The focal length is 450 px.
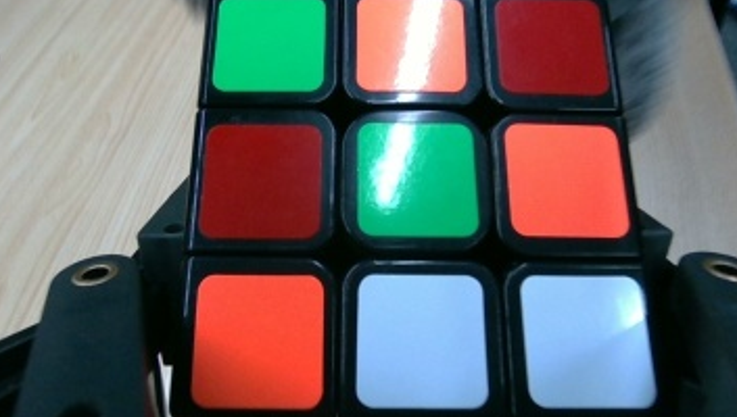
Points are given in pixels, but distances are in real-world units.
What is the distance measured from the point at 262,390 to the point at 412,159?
0.134 ft

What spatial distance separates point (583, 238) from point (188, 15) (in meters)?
0.350

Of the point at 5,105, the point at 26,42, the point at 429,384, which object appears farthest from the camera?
the point at 26,42

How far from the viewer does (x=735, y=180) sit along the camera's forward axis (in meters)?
0.199

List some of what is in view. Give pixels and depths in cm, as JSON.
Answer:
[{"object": "cube", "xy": [416, 205], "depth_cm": 7.0}]

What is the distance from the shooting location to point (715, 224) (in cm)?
19.0

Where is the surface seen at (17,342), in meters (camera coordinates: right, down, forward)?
(-0.053, 0.021, 0.067)

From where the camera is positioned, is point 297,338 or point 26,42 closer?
point 297,338

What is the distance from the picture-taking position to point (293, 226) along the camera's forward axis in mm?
70

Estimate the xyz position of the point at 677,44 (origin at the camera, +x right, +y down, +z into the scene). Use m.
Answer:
(0.166, -0.088, 0.245)

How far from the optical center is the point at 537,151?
7.3 centimetres

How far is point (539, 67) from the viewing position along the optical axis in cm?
7.6

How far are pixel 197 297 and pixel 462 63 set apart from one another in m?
0.056

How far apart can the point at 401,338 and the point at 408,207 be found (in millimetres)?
19

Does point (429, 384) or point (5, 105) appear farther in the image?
point (5, 105)

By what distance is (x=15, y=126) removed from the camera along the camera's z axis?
0.983ft

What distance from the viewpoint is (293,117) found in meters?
0.072

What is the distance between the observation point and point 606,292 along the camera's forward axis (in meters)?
0.067
